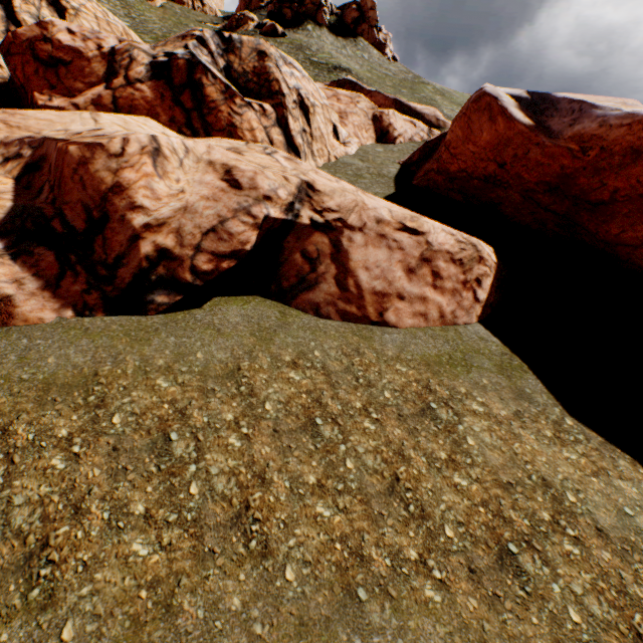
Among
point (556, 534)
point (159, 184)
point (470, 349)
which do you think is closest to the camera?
point (556, 534)

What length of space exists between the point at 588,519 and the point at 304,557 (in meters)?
5.78

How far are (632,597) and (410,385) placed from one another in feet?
17.2

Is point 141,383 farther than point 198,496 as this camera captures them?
Yes

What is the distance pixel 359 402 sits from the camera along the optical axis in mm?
7871

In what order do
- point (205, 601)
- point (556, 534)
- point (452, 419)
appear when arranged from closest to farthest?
point (205, 601) → point (556, 534) → point (452, 419)

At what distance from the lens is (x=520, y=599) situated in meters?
5.38

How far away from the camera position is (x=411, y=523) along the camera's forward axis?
236 inches

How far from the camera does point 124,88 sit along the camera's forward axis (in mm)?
15688

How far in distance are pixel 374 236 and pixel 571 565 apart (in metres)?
9.06

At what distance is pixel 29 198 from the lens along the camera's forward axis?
8.48 metres

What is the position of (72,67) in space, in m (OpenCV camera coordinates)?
(-12.31, -12.56, 15.92)

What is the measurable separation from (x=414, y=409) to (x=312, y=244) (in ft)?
18.8

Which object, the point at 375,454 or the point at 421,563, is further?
the point at 375,454

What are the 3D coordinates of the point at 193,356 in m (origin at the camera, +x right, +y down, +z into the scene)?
(-3.12, 0.84, 7.82)

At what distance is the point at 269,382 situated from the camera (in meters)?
7.78

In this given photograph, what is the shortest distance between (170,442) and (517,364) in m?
9.52

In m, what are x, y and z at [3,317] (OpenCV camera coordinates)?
(-7.17, -0.08, 7.25)

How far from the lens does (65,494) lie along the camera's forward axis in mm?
5363

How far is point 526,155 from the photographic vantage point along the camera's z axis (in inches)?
593

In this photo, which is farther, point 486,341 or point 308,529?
point 486,341

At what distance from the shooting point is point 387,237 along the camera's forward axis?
1066 cm

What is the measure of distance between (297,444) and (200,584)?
2.70 metres
